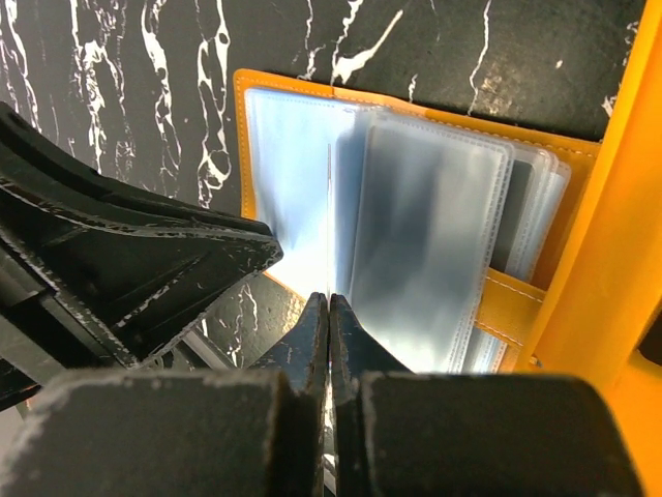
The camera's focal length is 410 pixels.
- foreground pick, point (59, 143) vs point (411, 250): point (411, 250)
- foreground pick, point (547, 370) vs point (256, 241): point (547, 370)
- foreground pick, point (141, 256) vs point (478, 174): point (478, 174)
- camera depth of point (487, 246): 11.8 centimetres
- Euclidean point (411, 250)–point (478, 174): 3.8 centimetres
